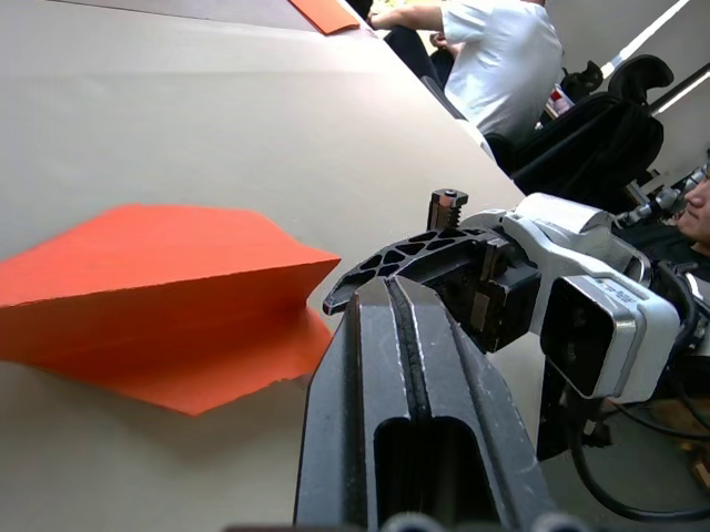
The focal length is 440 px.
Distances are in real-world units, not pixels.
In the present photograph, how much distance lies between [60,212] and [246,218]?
8.3 cm

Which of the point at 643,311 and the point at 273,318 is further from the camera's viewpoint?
the point at 273,318

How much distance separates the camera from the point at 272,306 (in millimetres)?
190

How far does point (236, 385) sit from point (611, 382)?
0.142 metres

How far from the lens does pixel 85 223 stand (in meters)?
0.172

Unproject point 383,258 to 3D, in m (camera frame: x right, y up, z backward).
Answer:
(0.013, 0.001, -0.184)

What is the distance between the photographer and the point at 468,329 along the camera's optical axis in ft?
0.651

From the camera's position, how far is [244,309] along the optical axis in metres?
0.180

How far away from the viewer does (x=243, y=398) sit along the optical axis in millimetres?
169

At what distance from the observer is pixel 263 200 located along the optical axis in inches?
9.90

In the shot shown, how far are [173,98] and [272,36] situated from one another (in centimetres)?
18.9

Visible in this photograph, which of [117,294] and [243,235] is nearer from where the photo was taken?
[117,294]

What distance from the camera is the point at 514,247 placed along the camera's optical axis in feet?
0.644

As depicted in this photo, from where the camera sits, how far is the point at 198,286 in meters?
0.155

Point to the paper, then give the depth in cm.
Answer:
[166,294], 14.9 cm

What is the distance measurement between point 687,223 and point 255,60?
0.937m

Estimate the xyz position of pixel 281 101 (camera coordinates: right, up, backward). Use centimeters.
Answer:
(-5.4, 12.4, -34.0)

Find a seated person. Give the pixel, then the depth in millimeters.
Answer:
(500,57), 1057 millimeters

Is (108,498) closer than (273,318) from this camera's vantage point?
Yes
